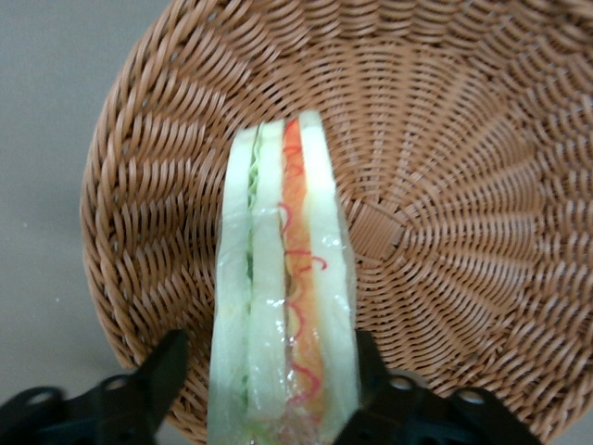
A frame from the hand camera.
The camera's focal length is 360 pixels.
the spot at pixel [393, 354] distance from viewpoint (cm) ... 23
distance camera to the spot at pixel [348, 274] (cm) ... 14
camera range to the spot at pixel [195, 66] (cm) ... 17
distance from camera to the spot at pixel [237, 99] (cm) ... 20
